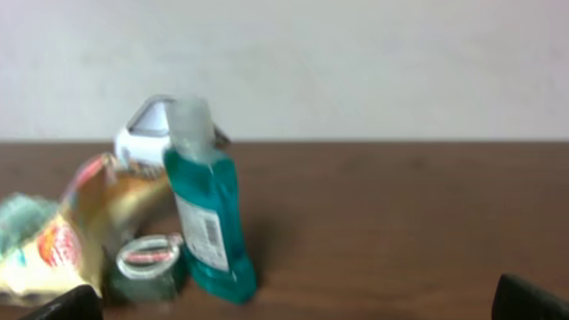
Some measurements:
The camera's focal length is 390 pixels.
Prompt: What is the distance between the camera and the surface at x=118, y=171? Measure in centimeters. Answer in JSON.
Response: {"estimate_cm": 39.0}

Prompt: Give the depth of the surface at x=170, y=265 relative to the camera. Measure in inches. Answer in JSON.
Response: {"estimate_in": 13.4}

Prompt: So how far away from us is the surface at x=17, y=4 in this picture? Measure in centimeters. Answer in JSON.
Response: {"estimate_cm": 60.1}

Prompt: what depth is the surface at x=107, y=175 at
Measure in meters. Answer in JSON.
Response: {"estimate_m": 0.385}

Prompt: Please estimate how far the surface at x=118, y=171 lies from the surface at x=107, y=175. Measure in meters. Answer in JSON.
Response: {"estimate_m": 0.011}

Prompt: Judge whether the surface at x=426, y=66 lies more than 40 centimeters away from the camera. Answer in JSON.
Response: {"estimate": true}

